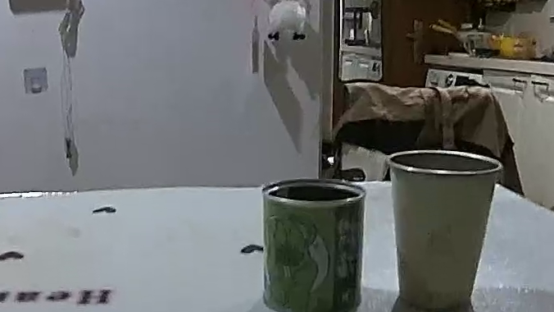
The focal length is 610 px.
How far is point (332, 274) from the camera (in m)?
0.41
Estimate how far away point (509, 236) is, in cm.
59.4
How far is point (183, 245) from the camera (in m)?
0.57
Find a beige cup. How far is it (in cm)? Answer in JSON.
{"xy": [442, 190], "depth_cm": 39.6}
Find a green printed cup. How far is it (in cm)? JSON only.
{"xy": [310, 220], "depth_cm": 40.1}
